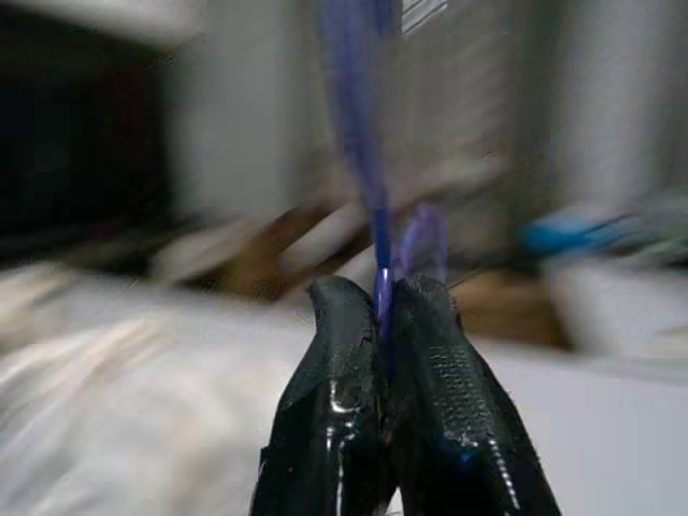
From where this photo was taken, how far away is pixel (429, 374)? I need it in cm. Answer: 6cm
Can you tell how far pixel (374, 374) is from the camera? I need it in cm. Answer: 7cm
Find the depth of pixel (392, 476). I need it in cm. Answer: 7cm
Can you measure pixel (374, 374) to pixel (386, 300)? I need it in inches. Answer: 1in
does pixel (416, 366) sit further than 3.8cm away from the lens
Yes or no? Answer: Yes
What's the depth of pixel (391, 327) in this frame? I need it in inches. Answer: 3in
